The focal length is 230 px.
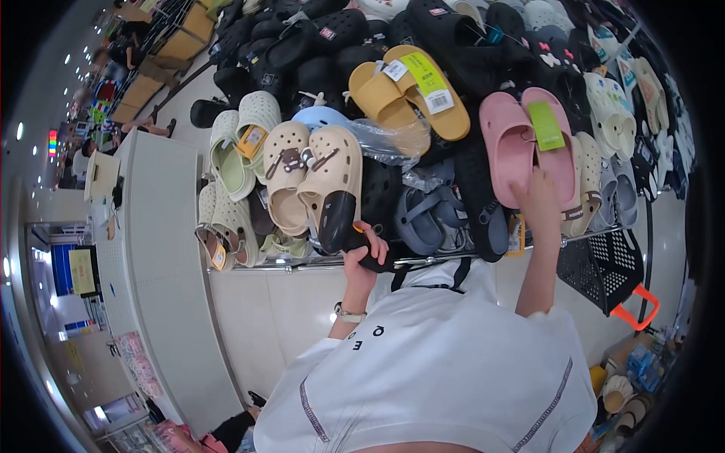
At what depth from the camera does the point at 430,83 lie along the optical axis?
354 millimetres

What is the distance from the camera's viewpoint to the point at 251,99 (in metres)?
0.524

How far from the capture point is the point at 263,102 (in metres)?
0.522

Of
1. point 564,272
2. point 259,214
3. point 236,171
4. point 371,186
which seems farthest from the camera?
point 564,272

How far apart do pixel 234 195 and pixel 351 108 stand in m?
0.382

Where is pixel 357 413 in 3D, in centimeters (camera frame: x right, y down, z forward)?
(0.7, 15.6, 14.9)

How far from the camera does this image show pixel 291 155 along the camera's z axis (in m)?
0.453

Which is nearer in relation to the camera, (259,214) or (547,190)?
(547,190)

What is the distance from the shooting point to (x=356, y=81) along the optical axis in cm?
42.9

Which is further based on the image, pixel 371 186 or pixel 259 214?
pixel 259 214

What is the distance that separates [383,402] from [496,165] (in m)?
0.410

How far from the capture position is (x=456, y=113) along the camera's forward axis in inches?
15.27

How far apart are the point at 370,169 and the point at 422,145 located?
0.405 ft

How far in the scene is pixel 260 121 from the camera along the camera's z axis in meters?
0.500

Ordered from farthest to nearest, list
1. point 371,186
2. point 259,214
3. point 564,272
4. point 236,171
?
point 564,272
point 259,214
point 236,171
point 371,186

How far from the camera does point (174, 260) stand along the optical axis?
149.7 centimetres

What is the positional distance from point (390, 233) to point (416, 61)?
39.3cm

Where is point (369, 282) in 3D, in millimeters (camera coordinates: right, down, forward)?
(36, 93, 390)

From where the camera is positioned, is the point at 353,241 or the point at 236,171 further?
the point at 236,171

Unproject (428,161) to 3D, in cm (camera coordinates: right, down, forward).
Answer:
(19.2, -16.2, 52.3)

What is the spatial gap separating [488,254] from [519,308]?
6.78 inches

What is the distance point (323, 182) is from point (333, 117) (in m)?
0.204

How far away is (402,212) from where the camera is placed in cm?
52.0
